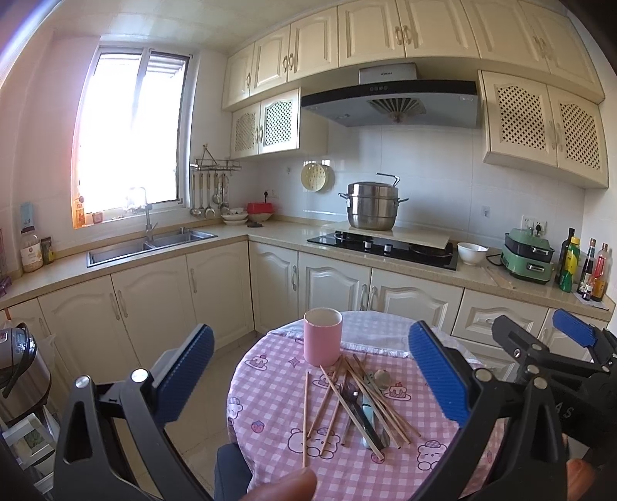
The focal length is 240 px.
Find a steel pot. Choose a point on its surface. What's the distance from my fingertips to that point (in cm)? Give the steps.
Where the fingertips would meet: at (310, 320), depth: about 13.1 cm
Steel pot: at (371, 202), depth: about 115.0 cm
Forward = object depth - fingertip depth = 115.0 - 13.1 = 101.9 cm
Right of the fingertips: about 30.5 cm
Down from the fingertips: about -31.6 cm
Distance = sqrt(forward^2 + right^2 + down^2) = sqrt(101.9^2 + 30.5^2 + (-31.6)^2) = 111.0 cm
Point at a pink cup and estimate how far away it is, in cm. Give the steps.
Pixel: (318, 350)
Edge pixels: (304, 337), (341, 337)
Span in pixels = 341 - 304 = 37 px
Real span: about 7.7 cm
Depth = focal length * real span / span in pixels = 240 * 7.7 / 37 = 49.9 cm
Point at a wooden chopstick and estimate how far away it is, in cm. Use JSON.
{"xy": [378, 453], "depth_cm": 25.4}
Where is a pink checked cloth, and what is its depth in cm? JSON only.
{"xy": [266, 392], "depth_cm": 40.0}
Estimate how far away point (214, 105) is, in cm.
153.7
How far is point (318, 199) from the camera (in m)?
1.77
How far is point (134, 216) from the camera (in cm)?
124.7
